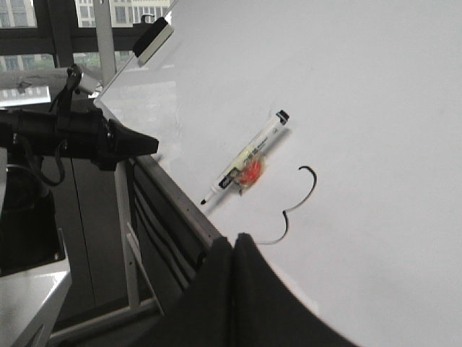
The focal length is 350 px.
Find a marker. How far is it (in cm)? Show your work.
Location: (278, 121)
Endpoints: (204, 204), (286, 113)
Span in the image = √((286 - 204)² + (204 - 113)²) = 122 px
Real span ≈ 13.7 cm
Distance = focal length · real span / span in the image = 350 · 13.7 / 122 = 39.3 cm
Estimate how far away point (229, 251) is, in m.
0.100
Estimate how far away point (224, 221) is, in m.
0.390
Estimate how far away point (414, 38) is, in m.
0.344
